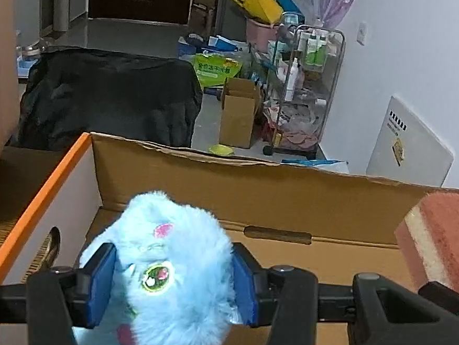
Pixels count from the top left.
Does the cardboard box seen at [241, 95] span more than 9 in in width?
Answer:
Nope.
To get to the cardboard box seen at [241, 95], which way along the depth axis does the fluffy blue plush toy seen at [171, 304] move, closer to the camera or farther from it?
Answer:
farther
If the robot picked up the fluffy blue plush toy seen at [171, 304] and carried it over to the cardboard box seen at [241, 95], would it move up or down in the image?
Answer:
up
Locate the cardboard box seen at [241, 95] first; is the fluffy blue plush toy seen at [171, 304] on its left or right side in the image?
Answer:
left
